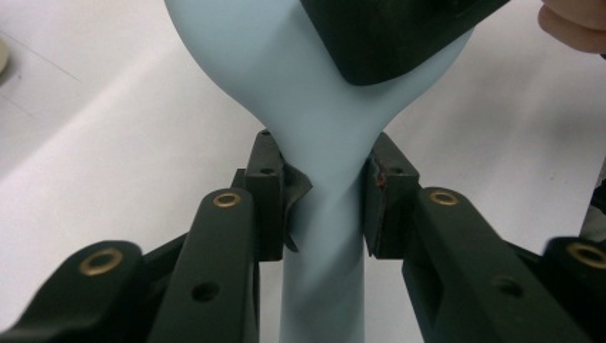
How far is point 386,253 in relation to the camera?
0.083 meters

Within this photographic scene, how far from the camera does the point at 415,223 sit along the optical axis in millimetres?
74

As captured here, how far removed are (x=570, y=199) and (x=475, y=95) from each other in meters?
0.074

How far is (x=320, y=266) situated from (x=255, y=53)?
0.057 meters

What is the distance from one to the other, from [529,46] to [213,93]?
0.656 feet

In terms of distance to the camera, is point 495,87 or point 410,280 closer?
point 410,280

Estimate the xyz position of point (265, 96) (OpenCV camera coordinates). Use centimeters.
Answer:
(-1.0, -1.9, 7.8)

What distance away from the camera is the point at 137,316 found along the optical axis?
0.055 m

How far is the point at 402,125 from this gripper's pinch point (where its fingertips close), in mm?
86

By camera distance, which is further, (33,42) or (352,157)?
(33,42)

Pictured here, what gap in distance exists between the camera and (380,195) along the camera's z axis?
78mm

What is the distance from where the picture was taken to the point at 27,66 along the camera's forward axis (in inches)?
7.26

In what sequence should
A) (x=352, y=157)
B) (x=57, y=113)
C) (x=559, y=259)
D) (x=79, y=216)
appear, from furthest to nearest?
1. (x=57, y=113)
2. (x=79, y=216)
3. (x=352, y=157)
4. (x=559, y=259)

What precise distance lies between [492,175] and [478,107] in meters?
0.042

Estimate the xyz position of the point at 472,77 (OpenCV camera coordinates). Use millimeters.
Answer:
(102, -57, 187)

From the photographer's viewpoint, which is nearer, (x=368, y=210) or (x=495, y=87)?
(x=368, y=210)

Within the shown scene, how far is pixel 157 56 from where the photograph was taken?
0.618 ft

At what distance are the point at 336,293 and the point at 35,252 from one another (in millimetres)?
150

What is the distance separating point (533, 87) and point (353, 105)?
0.169 meters

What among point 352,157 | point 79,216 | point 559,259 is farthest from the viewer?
point 79,216

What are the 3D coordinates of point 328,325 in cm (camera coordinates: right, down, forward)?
(0.7, 4.2, 8.4)

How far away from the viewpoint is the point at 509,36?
0.652 feet

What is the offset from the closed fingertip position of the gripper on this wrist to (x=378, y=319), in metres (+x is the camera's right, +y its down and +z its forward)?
(0.029, 0.071, 0.031)

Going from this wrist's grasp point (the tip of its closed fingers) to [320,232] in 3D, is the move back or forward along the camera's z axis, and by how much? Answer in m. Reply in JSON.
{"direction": "back", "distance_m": 0.021}

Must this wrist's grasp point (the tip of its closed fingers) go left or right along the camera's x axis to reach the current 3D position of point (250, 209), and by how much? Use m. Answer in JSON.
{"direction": "left", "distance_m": 0.017}

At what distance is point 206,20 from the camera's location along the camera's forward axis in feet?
0.231

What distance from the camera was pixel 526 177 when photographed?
6.45 inches
